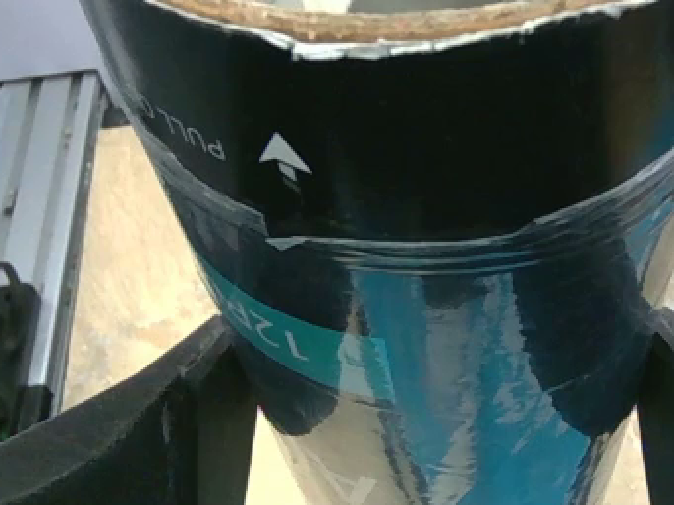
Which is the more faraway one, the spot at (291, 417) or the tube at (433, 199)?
The spot at (291, 417).

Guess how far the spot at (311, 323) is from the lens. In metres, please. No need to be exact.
0.09 m.

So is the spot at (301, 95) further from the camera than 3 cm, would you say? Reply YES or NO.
YES.

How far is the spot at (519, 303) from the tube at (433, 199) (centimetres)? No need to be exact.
2 cm.

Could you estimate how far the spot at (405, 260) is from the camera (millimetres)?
74 mm.

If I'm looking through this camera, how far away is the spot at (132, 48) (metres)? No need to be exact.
0.07 m.

